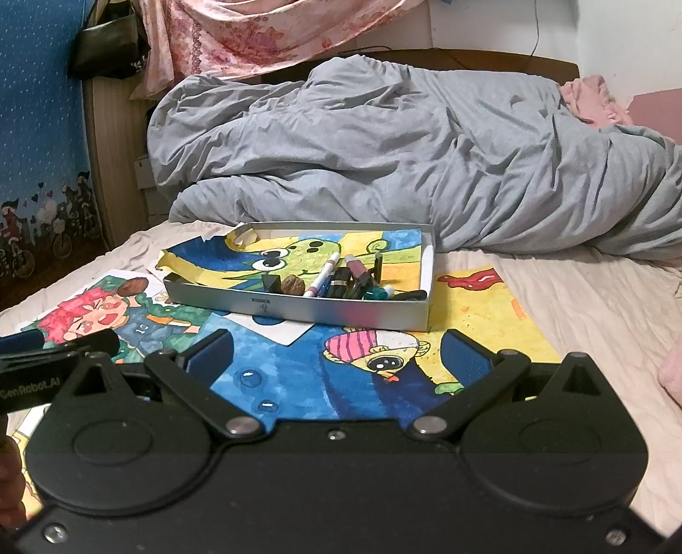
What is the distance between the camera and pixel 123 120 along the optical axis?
1.049 m

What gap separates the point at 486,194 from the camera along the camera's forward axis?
1.527ft

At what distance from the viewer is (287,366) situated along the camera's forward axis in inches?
10.31

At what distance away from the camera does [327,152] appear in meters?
0.599

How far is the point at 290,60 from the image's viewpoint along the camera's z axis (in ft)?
3.560

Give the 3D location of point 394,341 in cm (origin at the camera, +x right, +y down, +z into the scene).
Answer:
(4.9, 7.0, 27.7)

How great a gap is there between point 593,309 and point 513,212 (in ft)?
0.713

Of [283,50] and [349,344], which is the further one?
[283,50]

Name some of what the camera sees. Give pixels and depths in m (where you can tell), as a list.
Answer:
- white marker (322, 274)
- walnut (291, 283)
- shallow grey metal tray (298, 304): 0.314 m
- wooden headboard (106, 128): 0.974 m

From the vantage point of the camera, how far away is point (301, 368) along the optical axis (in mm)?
256

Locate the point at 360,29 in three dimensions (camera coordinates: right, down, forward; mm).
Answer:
(80, -909, 979)

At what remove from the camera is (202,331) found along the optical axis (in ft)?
1.062

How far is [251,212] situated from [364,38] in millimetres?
1065

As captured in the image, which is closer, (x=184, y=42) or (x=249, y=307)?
(x=249, y=307)

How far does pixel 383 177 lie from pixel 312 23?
0.902 metres

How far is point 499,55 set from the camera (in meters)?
1.024

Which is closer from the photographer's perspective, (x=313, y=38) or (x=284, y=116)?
(x=284, y=116)

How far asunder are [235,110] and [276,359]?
2.642ft
